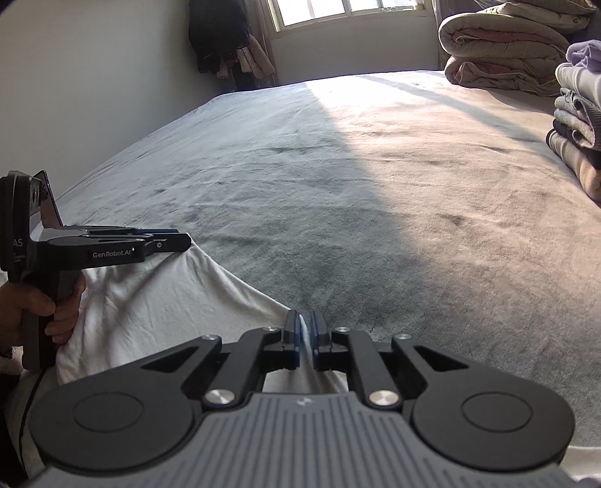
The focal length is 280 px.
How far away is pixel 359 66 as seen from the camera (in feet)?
6.706

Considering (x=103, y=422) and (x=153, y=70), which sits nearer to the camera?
(x=103, y=422)

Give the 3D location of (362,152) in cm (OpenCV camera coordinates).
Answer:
(8.2, -13.1, 35.8)

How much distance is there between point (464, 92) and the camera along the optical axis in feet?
1.952

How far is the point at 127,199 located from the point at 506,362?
60.2cm

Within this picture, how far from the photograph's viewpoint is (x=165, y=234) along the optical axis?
9.01 inches

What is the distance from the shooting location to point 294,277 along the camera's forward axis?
19.9 centimetres

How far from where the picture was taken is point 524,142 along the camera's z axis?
11.73 inches

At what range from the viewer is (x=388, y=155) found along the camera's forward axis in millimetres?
334

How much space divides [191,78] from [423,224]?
8.749 ft

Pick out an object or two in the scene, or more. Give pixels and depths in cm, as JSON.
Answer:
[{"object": "white garment", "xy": [162, 300], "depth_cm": 18.6}]

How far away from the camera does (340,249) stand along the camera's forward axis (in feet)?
0.694

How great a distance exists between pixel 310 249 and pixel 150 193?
37.9 centimetres

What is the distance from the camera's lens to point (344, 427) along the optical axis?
4.7 cm

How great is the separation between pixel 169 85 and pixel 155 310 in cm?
244.1

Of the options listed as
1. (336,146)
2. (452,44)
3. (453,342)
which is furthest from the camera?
(452,44)

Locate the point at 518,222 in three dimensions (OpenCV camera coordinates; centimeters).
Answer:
(18.6, -2.3, 18.7)

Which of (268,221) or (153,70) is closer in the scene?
(268,221)
